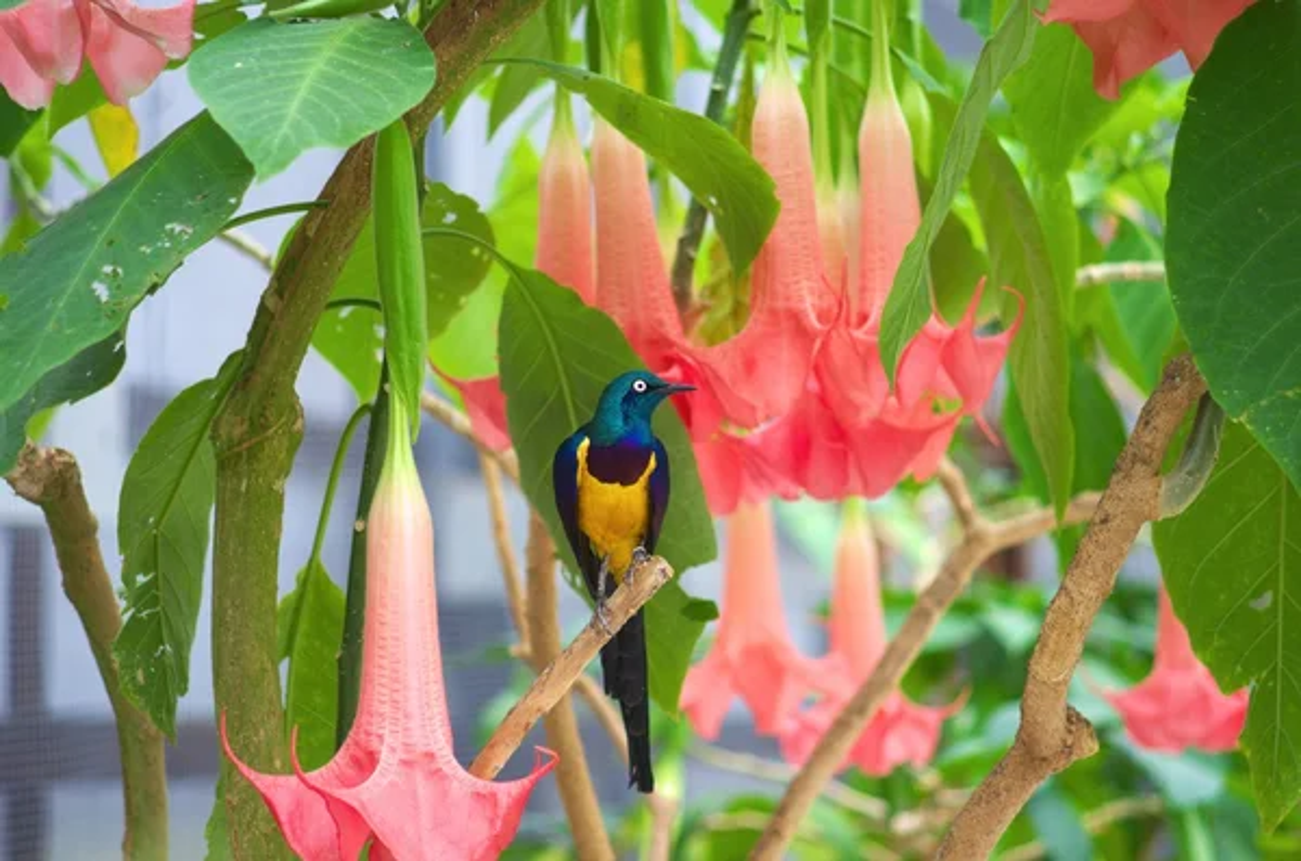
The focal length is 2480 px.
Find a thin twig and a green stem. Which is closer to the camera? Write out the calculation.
Thin twig: pixel (907, 649), depth ≈ 205.1 cm
Green stem: pixel (358, 560), depth ≈ 144.0 cm
Comparison: 144.0 < 205.1
Closer: green stem
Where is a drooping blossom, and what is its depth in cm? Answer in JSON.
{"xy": [857, 664], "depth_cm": 244.2}
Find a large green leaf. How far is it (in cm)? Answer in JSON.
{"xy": [567, 400], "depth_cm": 165.6}
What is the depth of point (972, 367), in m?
1.56
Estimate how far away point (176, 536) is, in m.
1.60
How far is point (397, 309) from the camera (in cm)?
129.2
